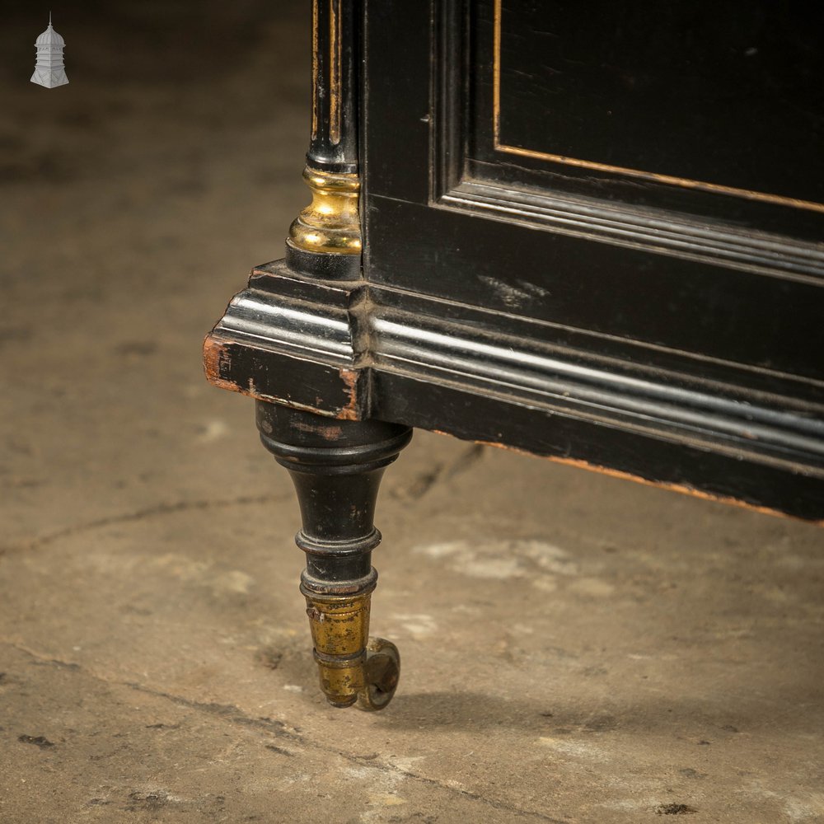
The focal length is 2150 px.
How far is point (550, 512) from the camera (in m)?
1.563
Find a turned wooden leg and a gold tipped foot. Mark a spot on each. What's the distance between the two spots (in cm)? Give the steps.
Turned wooden leg: pixel (339, 541), depth ≈ 118.9 cm
Gold tipped foot: pixel (352, 653), depth ≈ 121.6 cm
Gap in the image plane ≈ 6.5 cm
Depth gap = 121.6 − 118.9 = 2.7 cm
Total distance = √(gap in the image plane² + depth gap²) = √(6.5² + 2.7²) = 7.0 cm
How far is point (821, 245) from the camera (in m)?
1.002
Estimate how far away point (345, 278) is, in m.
1.126
